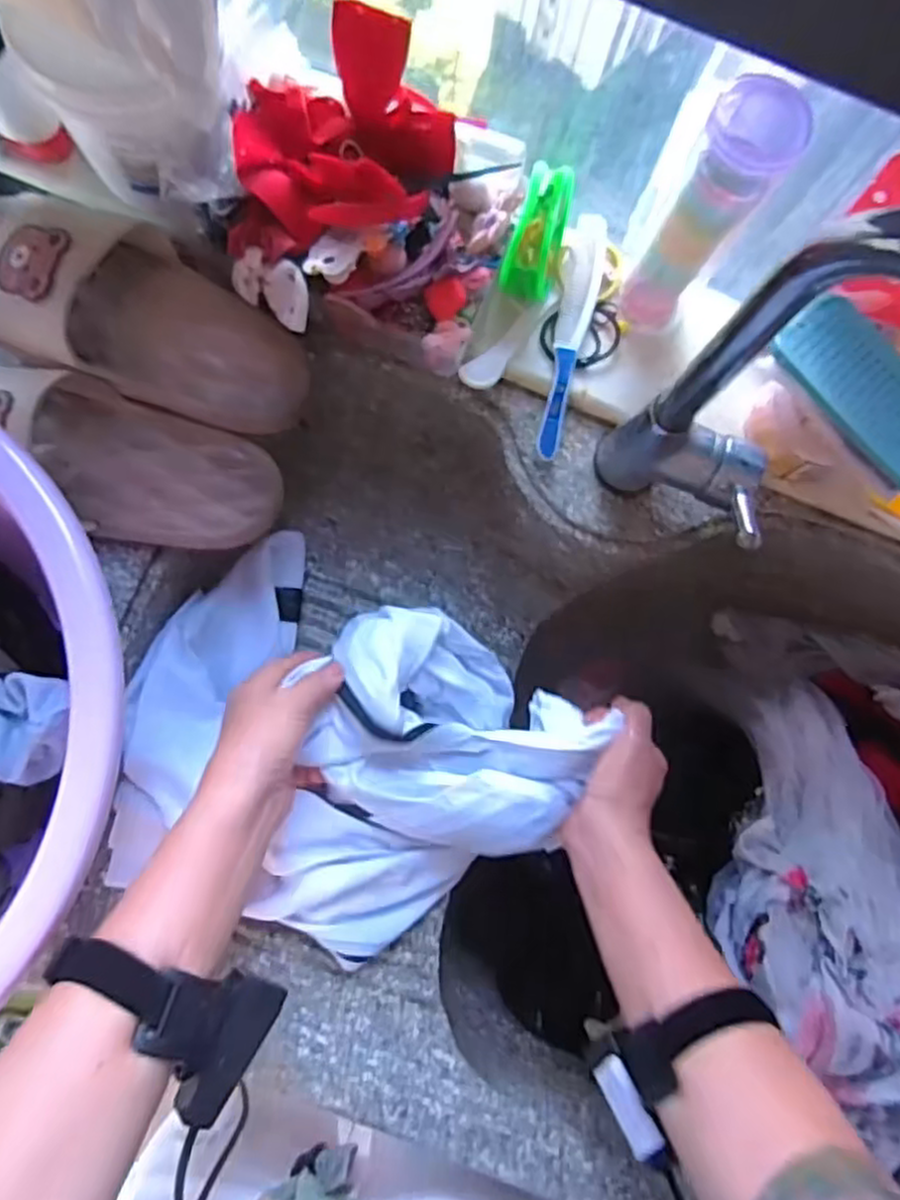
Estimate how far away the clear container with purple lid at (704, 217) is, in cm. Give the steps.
Edges: (797, 84), (619, 315)
Real span ≈ 19.2 cm
Span in the image = sqrt((797 - 619)^2 + (315 - 84)^2) = 292 px
Focal length ≈ 730 px
Depth = focal length * real span / span in the image = 730 * 19.2 / 292 = 48.0 cm
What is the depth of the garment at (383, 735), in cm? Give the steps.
Edges: (162, 629), (552, 847)
Real span ≈ 32.4 cm
Span in the image = sqrt((552 - 162)^2 + (847 - 629)^2) = 447 px
Depth = focal length * real span / span in the image = 730 * 32.4 / 447 = 52.9 cm
